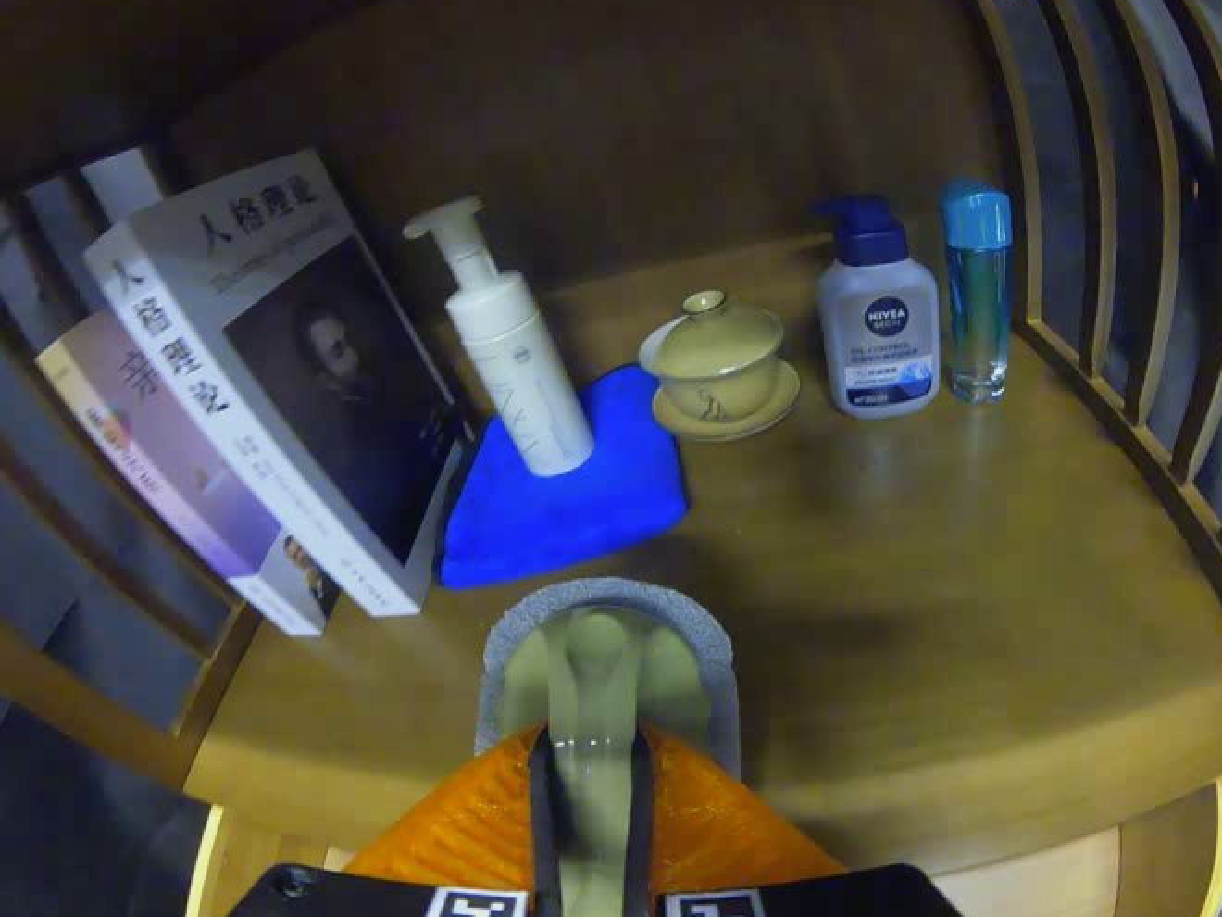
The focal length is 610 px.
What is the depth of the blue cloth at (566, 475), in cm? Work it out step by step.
True size ≈ 12.6 cm
Edges: (452, 512), (674, 441)
Apparent size = √((674 - 452)² + (512 - 441)²) = 233 px
Depth = focal length · true size / apparent size = 610 · 12.6 / 233 = 33.0 cm
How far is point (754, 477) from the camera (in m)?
0.309
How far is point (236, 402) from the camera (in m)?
0.210
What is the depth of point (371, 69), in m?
0.253
